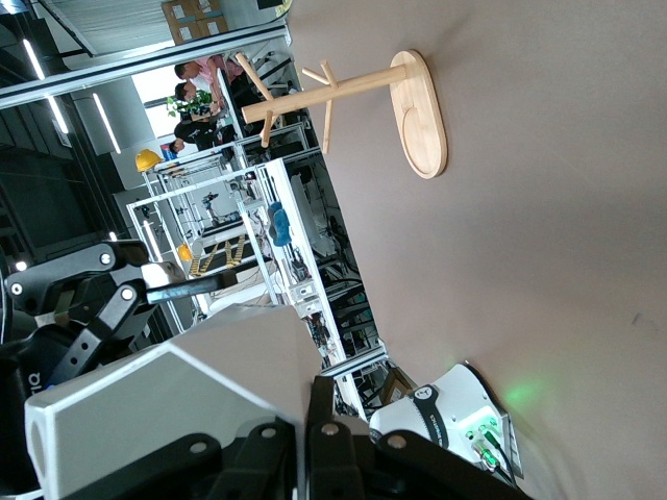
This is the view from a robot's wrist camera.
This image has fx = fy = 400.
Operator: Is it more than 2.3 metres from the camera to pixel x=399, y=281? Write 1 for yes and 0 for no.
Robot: 0
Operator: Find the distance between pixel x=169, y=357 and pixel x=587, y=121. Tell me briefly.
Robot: approx 0.444 metres
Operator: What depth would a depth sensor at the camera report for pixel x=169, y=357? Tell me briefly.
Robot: 0.161 metres from the camera.
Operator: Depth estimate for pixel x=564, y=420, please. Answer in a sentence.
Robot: That's 0.616 metres.
